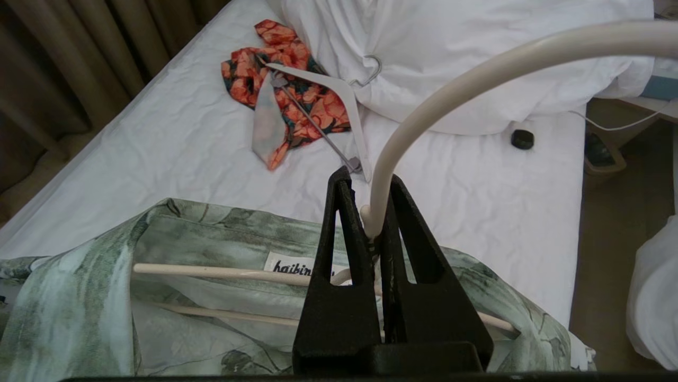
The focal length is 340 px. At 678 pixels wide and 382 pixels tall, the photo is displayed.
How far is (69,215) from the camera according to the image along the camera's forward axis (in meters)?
0.739

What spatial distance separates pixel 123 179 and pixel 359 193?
21.92 inches

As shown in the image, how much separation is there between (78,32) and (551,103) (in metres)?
1.645

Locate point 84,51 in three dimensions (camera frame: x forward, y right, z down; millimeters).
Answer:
(1336, -1006, -558)

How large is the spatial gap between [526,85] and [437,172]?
11.45 inches

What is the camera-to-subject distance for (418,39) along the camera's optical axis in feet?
2.570

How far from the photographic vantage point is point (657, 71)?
3.583ft

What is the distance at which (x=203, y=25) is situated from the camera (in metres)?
1.804

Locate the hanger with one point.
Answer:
[459,92]

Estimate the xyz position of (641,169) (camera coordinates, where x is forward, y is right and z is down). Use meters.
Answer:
(1.450, 1.293, -0.101)

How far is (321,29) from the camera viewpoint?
928 millimetres

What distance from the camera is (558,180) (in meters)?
0.879

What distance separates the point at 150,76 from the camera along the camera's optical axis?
1615 millimetres

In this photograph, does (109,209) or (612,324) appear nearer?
(109,209)

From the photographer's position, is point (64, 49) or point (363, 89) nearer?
point (363, 89)

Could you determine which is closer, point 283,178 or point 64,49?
point 283,178

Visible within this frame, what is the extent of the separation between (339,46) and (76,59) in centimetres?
109.9

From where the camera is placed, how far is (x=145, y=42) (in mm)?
1502
